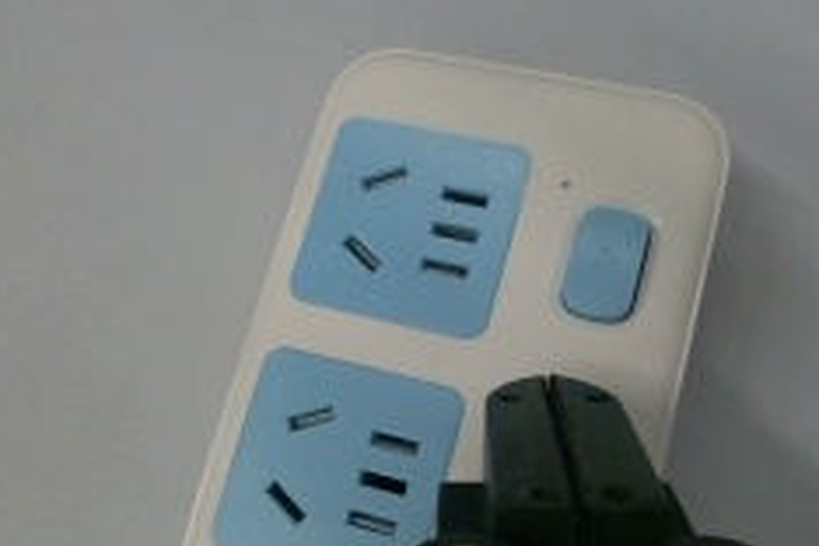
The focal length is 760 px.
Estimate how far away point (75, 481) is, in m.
0.156
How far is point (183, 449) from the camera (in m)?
0.153
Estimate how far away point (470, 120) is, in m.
0.126
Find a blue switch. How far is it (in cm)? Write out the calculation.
Pixel: (607, 264)
Opposite edges: (592, 320), (619, 212)
Span in the image = sqrt((619 - 592)^2 + (320 - 212)^2) = 111 px
Real span: about 1.8 cm
Depth = focal length * real span / span in the image = 760 * 1.8 / 111 = 12.3 cm
